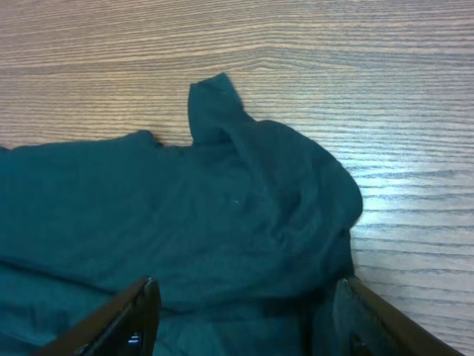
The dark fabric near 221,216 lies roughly 17.0 centimeters from the fingertips.
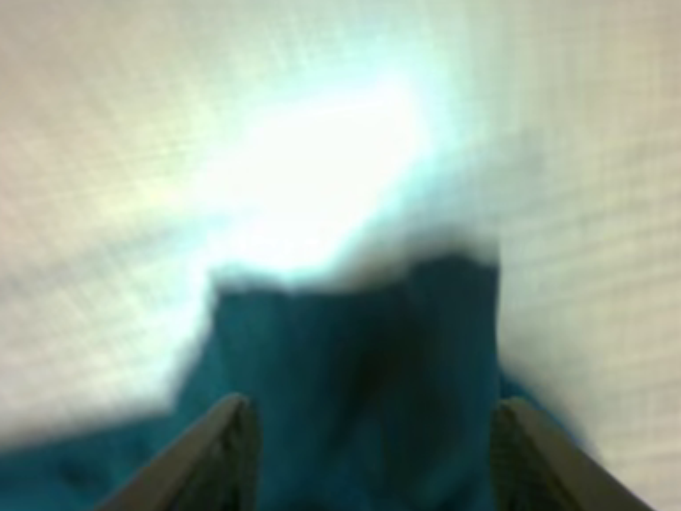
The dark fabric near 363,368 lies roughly 13.1 centimeters from the fingertips.
